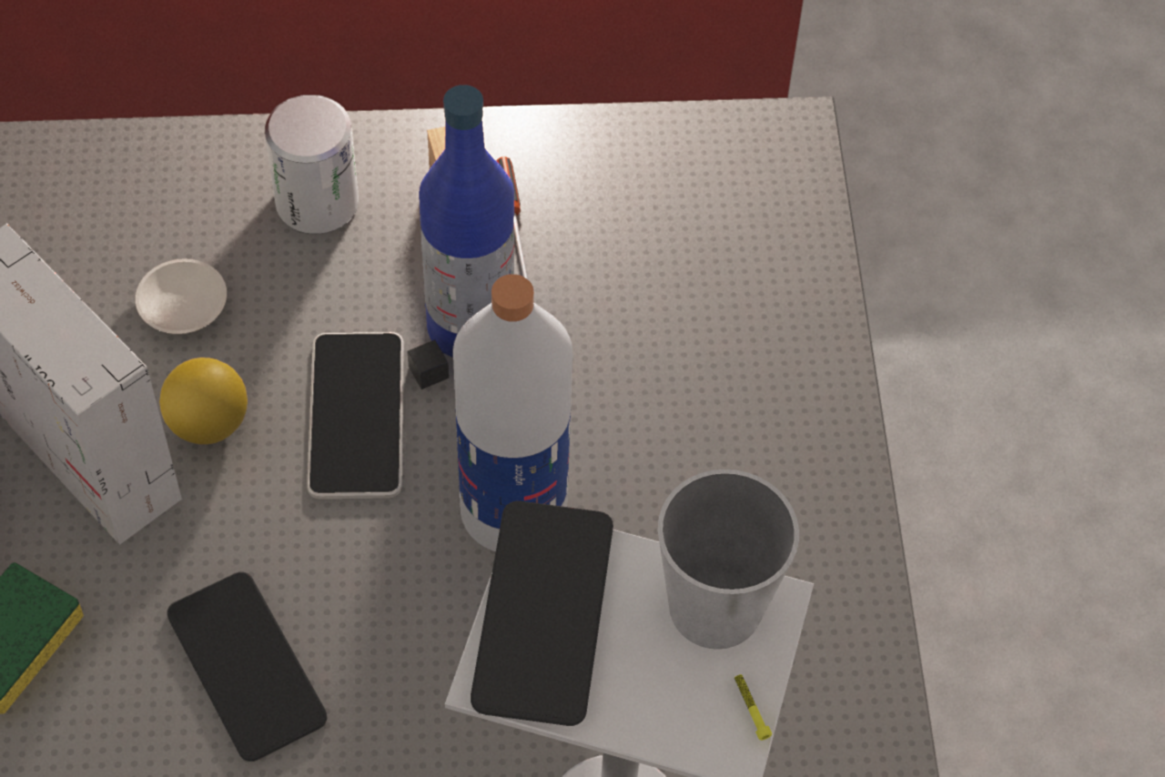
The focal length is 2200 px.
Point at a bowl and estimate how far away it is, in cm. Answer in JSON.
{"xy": [181, 296], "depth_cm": 190.9}
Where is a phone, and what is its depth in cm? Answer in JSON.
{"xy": [542, 614], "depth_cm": 140.0}
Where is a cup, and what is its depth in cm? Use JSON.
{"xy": [724, 551], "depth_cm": 141.2}
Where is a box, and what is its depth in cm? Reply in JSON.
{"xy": [79, 397], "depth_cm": 161.9}
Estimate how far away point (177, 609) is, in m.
1.743
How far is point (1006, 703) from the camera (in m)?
2.577
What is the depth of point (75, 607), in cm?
172.2
